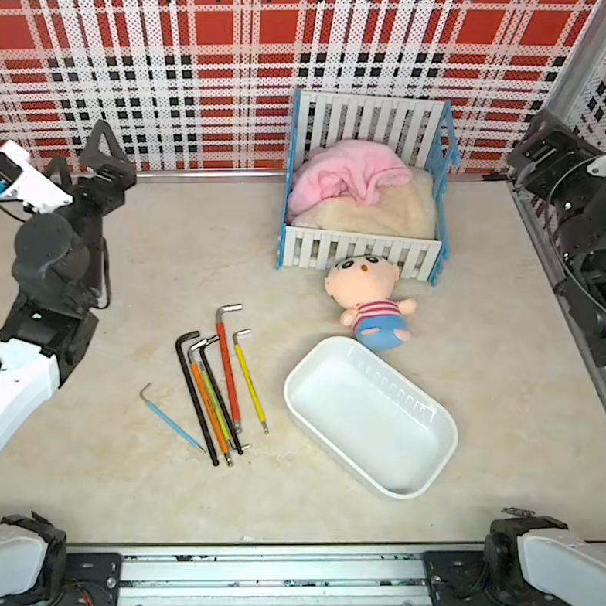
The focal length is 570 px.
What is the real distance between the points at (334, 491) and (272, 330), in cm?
27.6
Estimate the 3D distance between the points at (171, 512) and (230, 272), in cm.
43.0
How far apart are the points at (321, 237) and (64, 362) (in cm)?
56.5
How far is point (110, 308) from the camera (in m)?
0.67
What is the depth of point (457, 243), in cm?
98.4
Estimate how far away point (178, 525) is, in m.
0.80
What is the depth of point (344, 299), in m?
0.96
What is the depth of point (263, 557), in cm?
78.1
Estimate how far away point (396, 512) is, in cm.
81.6
